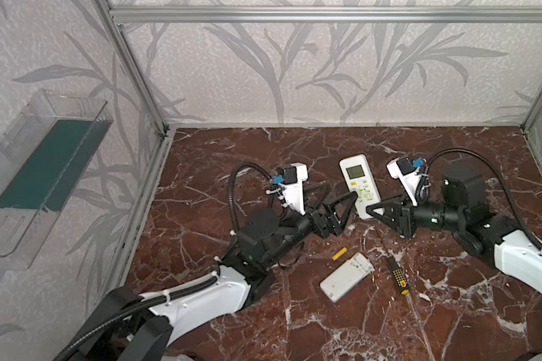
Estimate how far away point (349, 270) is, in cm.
92.5
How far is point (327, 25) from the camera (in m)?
1.03
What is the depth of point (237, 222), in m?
0.62
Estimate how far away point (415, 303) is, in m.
0.88
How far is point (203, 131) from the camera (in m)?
1.26
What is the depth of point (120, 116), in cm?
106.9
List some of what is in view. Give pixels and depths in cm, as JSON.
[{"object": "black yellow screwdriver", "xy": [401, 279], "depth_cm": 89.6}]
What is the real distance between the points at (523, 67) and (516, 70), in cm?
2.2
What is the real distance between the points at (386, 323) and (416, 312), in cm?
7.4
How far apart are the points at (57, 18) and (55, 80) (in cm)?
13.6
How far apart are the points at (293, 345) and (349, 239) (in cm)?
28.8
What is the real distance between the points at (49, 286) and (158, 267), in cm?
21.7
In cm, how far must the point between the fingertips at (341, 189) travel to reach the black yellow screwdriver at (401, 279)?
28.8
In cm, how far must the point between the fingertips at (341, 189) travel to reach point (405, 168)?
13.9
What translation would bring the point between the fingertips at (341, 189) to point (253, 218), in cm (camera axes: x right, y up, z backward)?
-15.0, -3.5, 14.2
